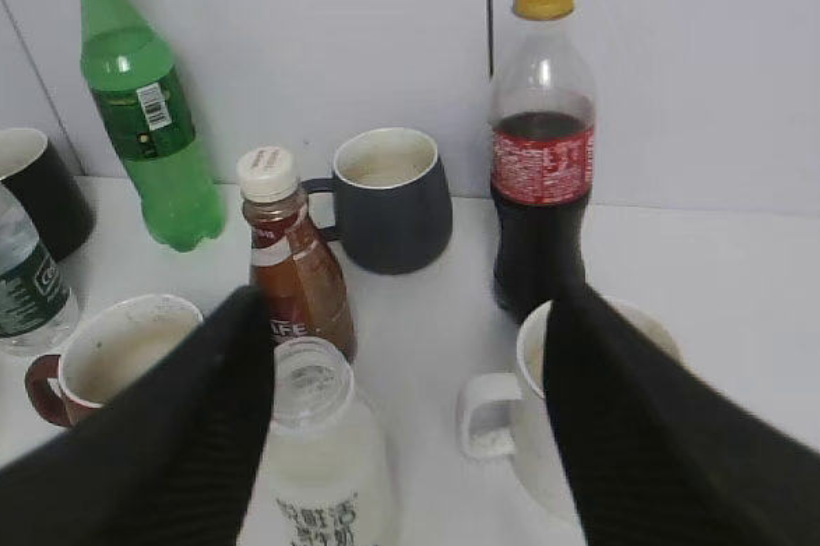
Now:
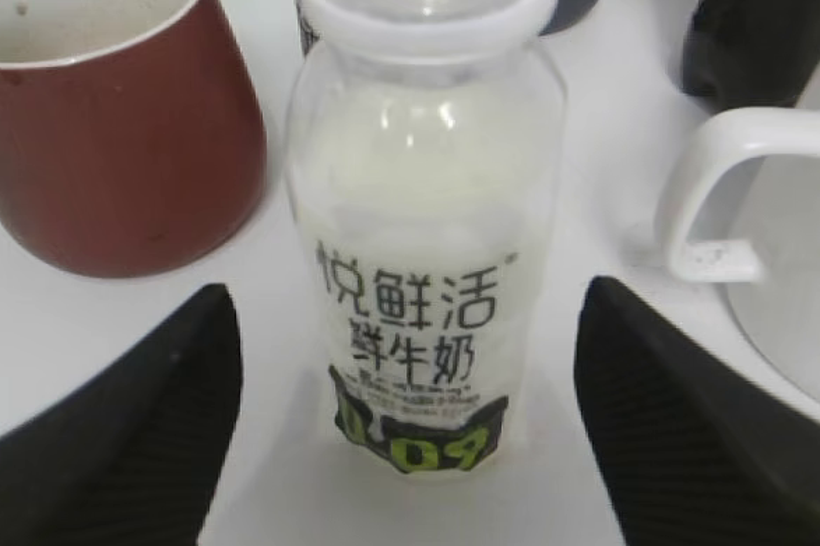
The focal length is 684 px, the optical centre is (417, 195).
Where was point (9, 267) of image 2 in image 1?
hidden
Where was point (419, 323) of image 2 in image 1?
[323, 526]
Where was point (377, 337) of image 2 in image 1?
[308, 532]
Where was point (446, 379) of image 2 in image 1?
[342, 545]
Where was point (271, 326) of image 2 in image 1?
[260, 514]
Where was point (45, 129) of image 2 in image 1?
hidden
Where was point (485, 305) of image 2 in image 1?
[349, 514]
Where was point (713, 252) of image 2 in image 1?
[490, 439]
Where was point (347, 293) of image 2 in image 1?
[291, 516]
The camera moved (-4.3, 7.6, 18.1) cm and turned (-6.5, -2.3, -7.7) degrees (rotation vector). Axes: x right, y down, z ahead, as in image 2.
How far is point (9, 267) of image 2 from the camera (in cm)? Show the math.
Match in image 1: hidden, so can't triangulate
Depth by eye: about 22.4 cm
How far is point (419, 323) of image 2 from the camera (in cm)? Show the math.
Match in image 1: (323, 526)
Lens distortion: small
Without the rotation = (323, 526) rotated by (6.5, 2.3, 7.7) degrees = (318, 421)
Disparity in x = 318 - 419 = -101 px
Pixels from centre = 318 - 417 = -99 px
Depth = (focal length * move right - pixels from centre * move ahead) / disparity = (684 * (-4.3) - (-99) * 18.1) / (-101) = (-2941.2 - (-1791.9)) / (-101) = -1149.3 / (-101) = 11.4 cm
